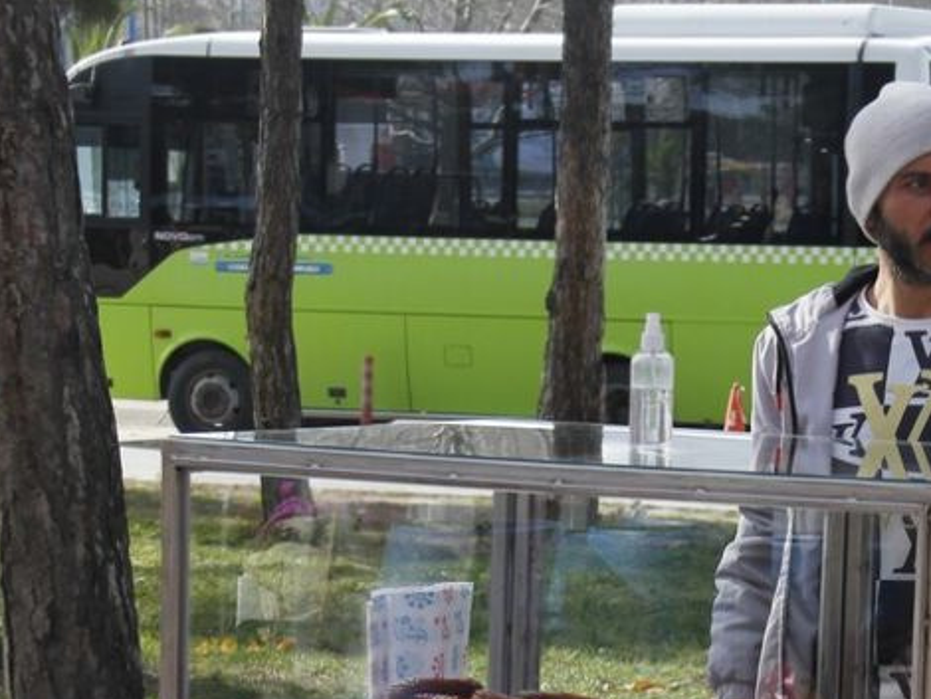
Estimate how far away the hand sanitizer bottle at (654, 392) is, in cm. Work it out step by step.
Edges: (650, 312), (650, 456)
Actual size ≈ 21.1 cm
Size in pixels = 456 − 312 = 144 px
Focal length ≈ 3190 px
Distance from the camera = focal length × actual size ÷ size in pixels = 3190 × 21.1 ÷ 144 = 467.4 cm
